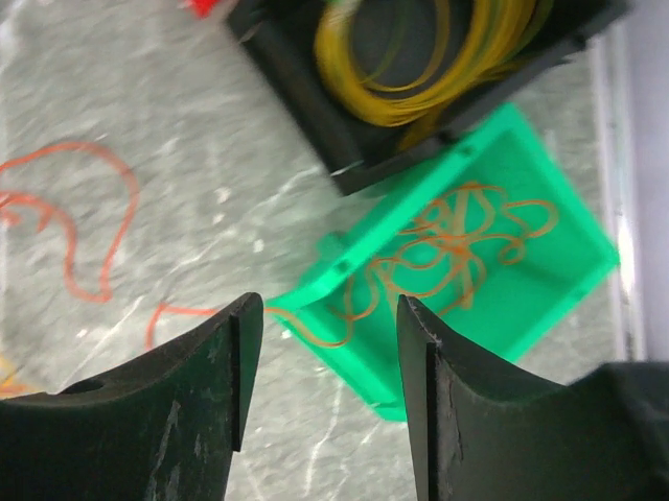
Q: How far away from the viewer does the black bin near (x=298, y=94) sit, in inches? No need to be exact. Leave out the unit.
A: 10
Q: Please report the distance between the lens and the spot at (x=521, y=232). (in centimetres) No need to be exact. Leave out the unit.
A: 31
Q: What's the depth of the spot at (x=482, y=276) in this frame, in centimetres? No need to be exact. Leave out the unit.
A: 33
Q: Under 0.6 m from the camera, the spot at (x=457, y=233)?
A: Yes.
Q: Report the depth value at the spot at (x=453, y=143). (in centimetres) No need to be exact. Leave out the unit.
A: 24
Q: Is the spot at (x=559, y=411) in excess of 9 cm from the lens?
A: No.
